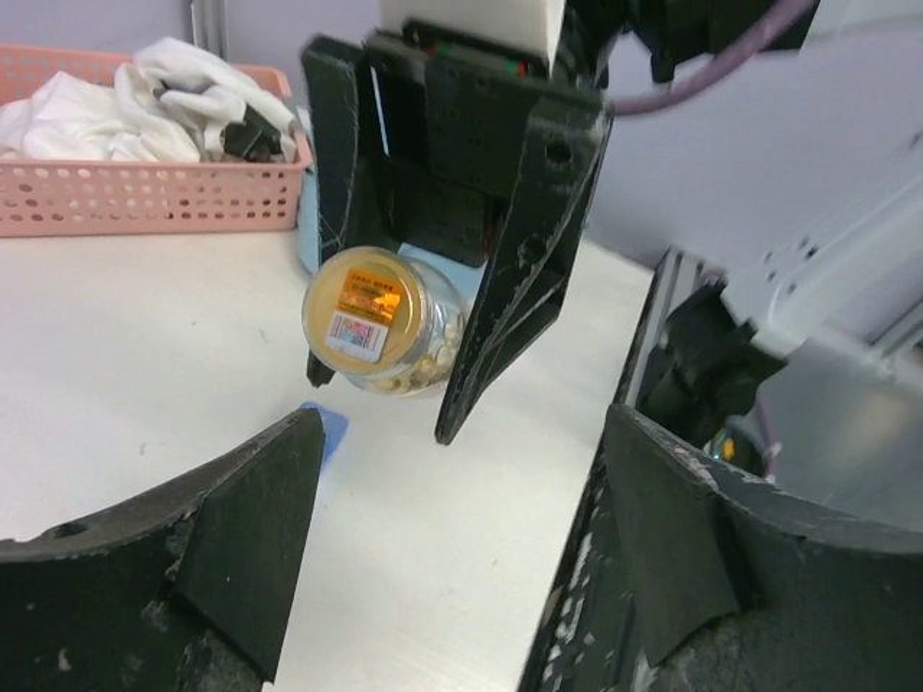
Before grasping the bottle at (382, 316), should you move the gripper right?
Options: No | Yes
No
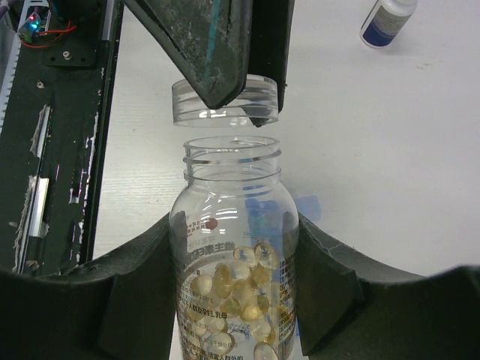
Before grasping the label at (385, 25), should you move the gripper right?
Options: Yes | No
Yes
